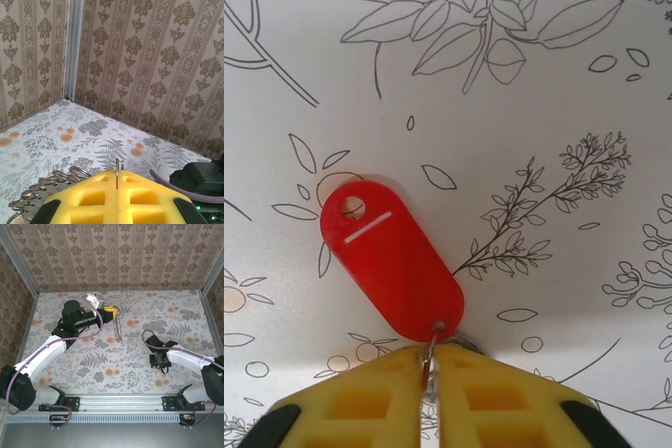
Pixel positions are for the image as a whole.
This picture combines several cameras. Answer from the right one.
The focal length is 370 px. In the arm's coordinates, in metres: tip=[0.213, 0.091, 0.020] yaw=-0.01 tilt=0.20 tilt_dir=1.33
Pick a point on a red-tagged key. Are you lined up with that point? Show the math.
Red-tagged key: at (391, 264)
Spot straight below the gripper: (426, 342)
Error right in the image ≈ -0.008 m
Error up in the image ≈ 0.024 m
Image right, in the arm's axes = (cos(yaw), sin(yaw)) = (cos(-0.01), sin(-0.01)) = (1.000, -0.010)
Image up, in the arm's axes = (-sin(yaw), cos(yaw)) = (0.010, 1.000)
Move = error right * image right + error up * image up = -0.008 * (1.000, -0.010) + 0.024 * (0.010, 1.000) = (-0.008, 0.024) m
New position = tip + move = (0.213, 0.091) + (-0.008, 0.024) = (0.205, 0.115) m
Distance to move = sqrt((-0.008)^2 + 0.024^2) = 0.025 m
Lined up (within 0.02 m)? 0.025 >= 0.02, so no
